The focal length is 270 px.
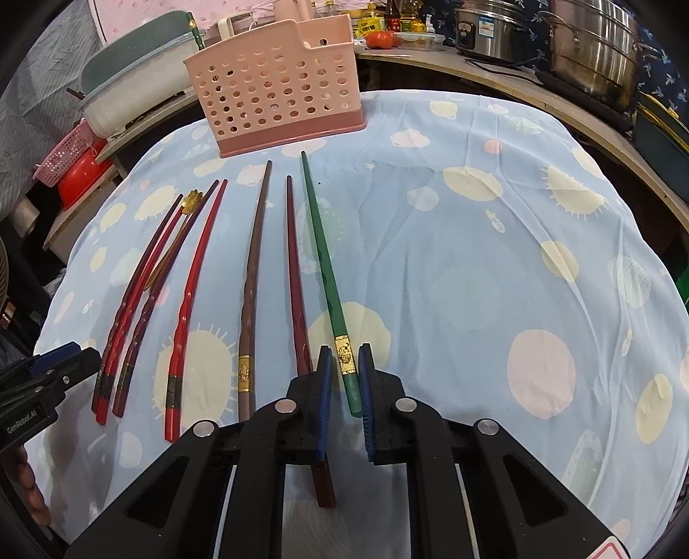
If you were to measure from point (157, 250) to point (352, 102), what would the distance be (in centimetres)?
25.0

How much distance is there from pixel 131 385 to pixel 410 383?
0.592ft

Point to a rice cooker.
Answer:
(486, 21)

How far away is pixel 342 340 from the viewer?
5.25 inches

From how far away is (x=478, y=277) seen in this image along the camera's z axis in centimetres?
14.4

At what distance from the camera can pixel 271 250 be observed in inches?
6.98

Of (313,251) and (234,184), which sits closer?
(313,251)

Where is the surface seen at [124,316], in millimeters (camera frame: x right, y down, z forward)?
(-183, 22, 163)

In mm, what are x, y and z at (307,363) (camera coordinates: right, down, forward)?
(-20, 37, 130)

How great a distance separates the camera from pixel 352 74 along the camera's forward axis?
8.34 inches

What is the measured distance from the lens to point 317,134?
263mm

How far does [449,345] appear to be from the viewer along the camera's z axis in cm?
12.5

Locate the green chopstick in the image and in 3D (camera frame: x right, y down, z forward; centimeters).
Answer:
(325, 267), at (-1.3, -1.4, 16.3)

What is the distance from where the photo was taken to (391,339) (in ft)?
0.43

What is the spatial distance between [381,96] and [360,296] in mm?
305

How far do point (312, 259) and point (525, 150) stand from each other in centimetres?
23.8

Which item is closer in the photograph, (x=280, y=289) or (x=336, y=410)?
(x=336, y=410)

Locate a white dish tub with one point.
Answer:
(128,99)

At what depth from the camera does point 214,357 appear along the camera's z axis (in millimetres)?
139

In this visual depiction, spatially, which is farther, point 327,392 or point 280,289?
point 280,289
